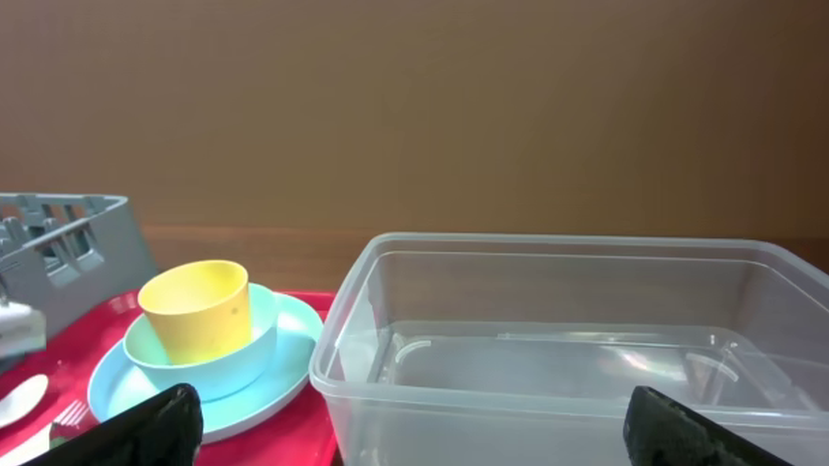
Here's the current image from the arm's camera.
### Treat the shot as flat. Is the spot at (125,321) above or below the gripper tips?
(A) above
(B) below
(A) above

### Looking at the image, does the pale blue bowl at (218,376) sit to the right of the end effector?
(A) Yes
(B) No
(B) No

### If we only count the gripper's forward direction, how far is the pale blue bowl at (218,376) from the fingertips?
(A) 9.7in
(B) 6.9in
(B) 6.9in

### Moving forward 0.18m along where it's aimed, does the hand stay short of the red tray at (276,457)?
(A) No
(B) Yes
(A) No

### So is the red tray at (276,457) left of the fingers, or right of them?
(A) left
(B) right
(A) left

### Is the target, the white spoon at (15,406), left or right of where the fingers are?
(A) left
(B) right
(A) left

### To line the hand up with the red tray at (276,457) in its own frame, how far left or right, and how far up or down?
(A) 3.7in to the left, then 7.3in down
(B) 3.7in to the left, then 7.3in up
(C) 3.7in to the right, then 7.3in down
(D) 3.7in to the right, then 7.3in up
(A) 3.7in to the left, then 7.3in down

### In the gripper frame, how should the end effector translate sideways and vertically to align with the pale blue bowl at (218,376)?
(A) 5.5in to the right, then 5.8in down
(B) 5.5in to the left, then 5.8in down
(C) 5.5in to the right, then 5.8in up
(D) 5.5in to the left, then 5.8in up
(B) 5.5in to the left, then 5.8in down

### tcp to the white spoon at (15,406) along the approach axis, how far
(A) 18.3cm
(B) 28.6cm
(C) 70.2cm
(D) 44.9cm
(A) 18.3cm

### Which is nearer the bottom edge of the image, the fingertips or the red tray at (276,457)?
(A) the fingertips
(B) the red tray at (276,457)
(B) the red tray at (276,457)

